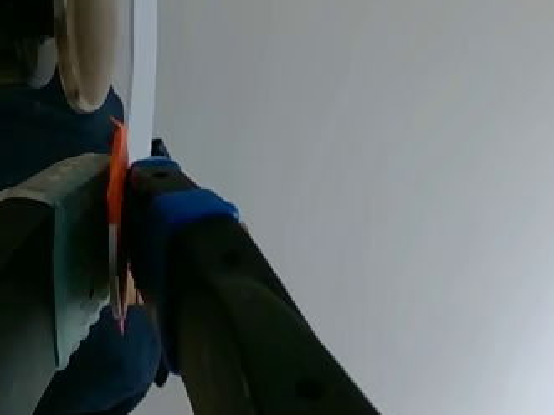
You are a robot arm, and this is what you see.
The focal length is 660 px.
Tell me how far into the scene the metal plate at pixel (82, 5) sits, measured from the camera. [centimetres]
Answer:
13.4 centimetres
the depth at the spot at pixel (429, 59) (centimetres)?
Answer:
101.8 centimetres
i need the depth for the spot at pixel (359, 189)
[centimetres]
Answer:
113.0 centimetres
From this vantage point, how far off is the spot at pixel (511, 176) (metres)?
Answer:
1.137 metres
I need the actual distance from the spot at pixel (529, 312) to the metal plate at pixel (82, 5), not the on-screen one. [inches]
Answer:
51.7 inches
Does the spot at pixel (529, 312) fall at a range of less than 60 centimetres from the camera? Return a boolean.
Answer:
false
